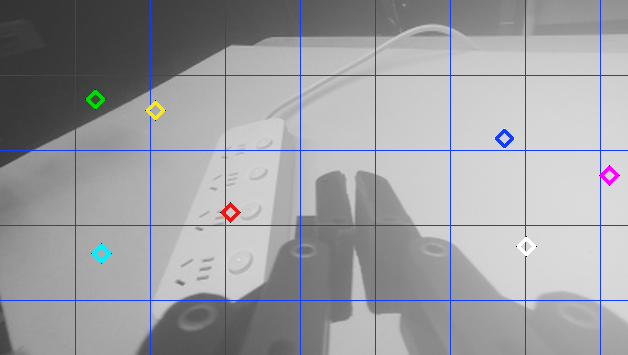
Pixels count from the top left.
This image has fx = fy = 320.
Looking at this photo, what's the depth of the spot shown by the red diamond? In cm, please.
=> 22.6
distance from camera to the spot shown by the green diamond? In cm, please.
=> 66.4
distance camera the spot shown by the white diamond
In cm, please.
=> 18.5
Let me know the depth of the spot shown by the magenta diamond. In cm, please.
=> 20.8
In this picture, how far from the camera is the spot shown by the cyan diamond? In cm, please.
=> 27.5
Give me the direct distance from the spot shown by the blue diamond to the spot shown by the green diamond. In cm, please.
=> 74.1
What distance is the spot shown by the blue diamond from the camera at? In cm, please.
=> 26.1
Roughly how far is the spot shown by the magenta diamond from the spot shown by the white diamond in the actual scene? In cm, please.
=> 8.4
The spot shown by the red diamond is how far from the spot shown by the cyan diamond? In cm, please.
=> 14.0
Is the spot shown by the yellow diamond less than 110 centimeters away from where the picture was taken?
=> Yes
